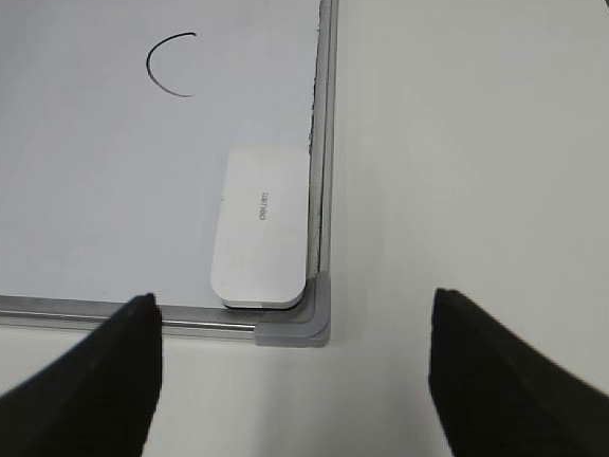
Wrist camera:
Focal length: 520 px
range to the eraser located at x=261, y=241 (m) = 0.34
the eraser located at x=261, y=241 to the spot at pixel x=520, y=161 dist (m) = 0.23
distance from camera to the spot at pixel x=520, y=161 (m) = 0.42
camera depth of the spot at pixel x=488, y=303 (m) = 0.36
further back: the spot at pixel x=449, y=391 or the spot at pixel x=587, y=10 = spot at pixel x=587, y=10
